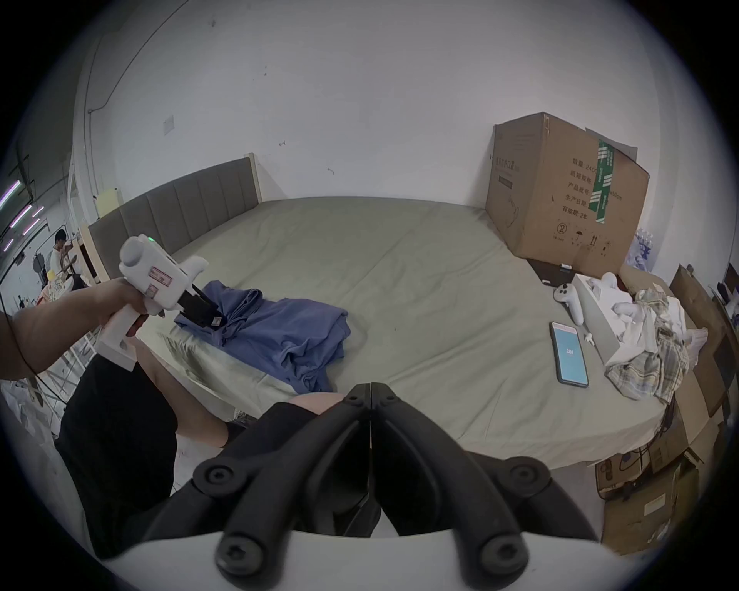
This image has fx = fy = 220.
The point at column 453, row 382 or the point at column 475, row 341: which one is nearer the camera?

point at column 453, row 382

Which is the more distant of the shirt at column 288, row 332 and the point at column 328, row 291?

point at column 328, row 291

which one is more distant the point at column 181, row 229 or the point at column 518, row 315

point at column 181, row 229

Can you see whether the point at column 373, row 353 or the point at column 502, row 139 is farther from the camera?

point at column 502, row 139

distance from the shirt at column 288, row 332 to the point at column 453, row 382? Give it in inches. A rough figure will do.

11

